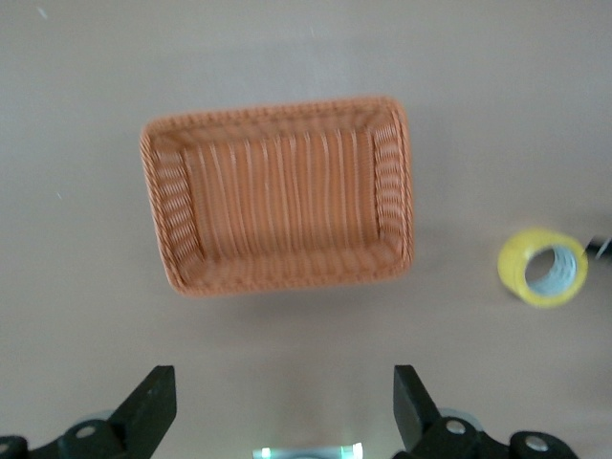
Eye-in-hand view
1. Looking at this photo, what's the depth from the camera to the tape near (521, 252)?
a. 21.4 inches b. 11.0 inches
a
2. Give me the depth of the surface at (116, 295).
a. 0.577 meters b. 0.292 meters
a
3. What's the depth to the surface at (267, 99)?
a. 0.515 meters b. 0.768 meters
a
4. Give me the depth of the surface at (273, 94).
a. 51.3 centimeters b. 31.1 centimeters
a
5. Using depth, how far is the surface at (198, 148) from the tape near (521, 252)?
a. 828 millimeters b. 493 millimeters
b
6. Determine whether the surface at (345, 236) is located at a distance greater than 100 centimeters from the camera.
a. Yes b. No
b
